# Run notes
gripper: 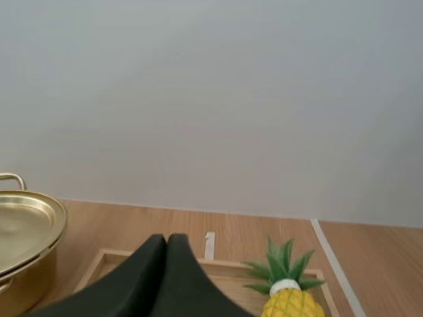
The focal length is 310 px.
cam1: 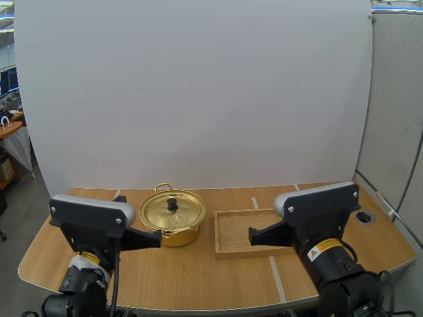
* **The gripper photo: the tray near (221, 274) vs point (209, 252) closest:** The tray near (221, 274)
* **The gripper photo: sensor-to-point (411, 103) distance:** 43 cm
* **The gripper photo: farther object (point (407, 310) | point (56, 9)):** Point (56, 9)
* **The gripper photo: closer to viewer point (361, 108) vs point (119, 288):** Point (119, 288)
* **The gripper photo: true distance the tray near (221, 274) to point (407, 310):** 21 cm
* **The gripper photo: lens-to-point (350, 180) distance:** 48 cm
